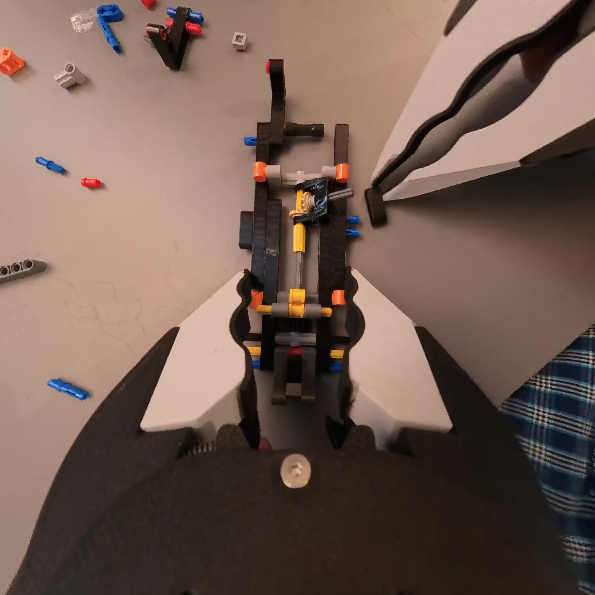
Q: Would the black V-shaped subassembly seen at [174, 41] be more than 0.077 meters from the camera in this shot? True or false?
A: true
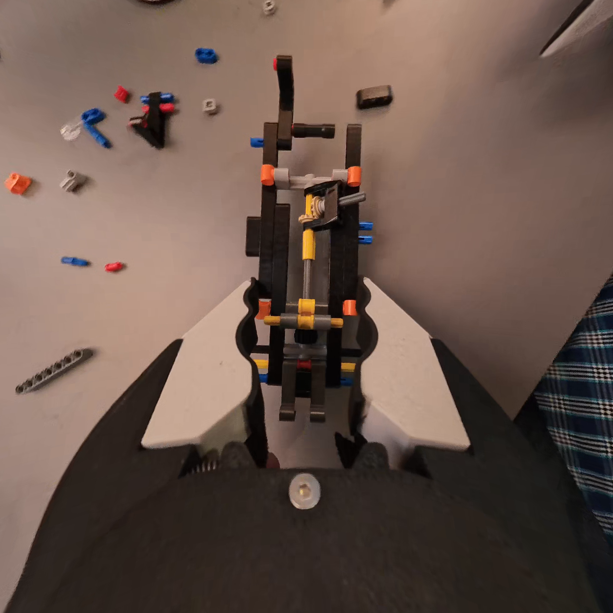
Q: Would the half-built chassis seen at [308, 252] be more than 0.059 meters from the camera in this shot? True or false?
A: true
